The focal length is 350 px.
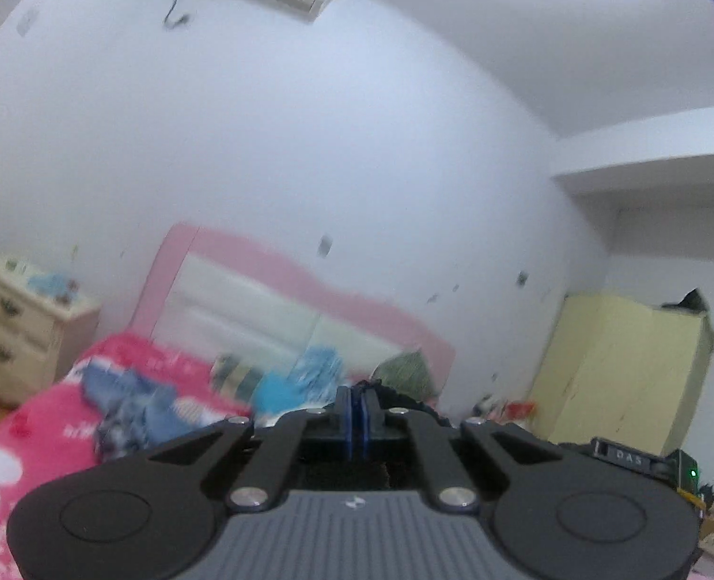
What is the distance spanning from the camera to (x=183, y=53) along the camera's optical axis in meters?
1.385

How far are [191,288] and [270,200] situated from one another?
0.533m

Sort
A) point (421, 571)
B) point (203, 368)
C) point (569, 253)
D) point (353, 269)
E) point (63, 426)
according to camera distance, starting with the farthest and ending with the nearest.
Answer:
point (569, 253) > point (353, 269) > point (203, 368) > point (63, 426) > point (421, 571)

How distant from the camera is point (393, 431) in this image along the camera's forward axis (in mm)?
97

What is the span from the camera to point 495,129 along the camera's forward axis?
1.932 m

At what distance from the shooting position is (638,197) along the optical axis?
1972mm

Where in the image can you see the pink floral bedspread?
(29,451)

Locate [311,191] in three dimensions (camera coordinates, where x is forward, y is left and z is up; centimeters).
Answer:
(162.6, 21.4, 46.9)

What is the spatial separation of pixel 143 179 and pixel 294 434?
5.622 ft

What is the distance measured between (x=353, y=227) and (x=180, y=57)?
4.334 ft

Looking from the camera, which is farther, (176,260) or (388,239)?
(388,239)

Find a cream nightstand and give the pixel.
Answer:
(15,328)

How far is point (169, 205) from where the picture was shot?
1427mm

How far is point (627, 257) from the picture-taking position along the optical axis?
82.56 inches

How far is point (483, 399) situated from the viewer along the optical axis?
1.914 meters

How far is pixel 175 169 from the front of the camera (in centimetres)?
142.7

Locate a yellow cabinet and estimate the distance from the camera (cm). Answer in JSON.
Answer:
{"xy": [621, 366], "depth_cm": 146.2}

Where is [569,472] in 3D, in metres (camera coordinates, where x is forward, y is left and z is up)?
(0.059, -0.046, -0.038)

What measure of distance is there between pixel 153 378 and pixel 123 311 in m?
0.539

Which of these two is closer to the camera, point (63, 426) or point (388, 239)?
point (63, 426)
